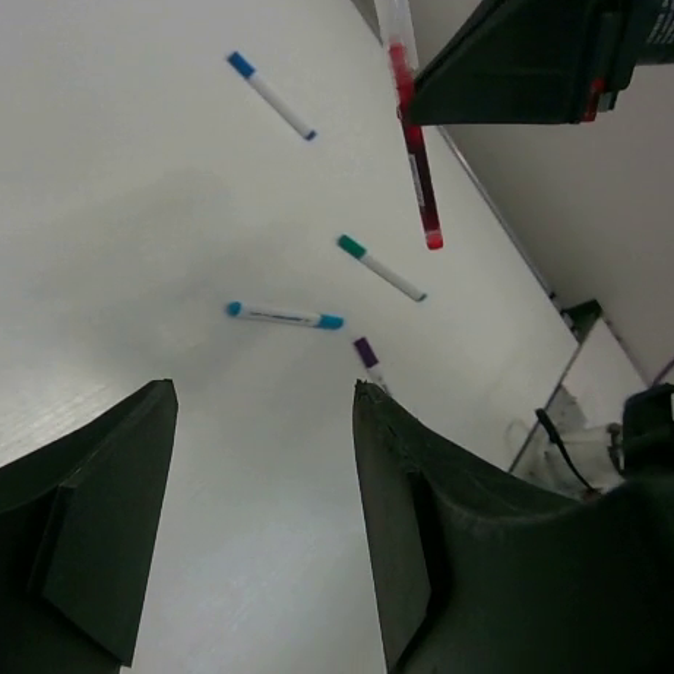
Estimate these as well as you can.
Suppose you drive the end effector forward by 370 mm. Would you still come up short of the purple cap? no
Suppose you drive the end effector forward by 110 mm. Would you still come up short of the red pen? yes
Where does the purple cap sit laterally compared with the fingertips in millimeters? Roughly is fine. 85 mm to the right
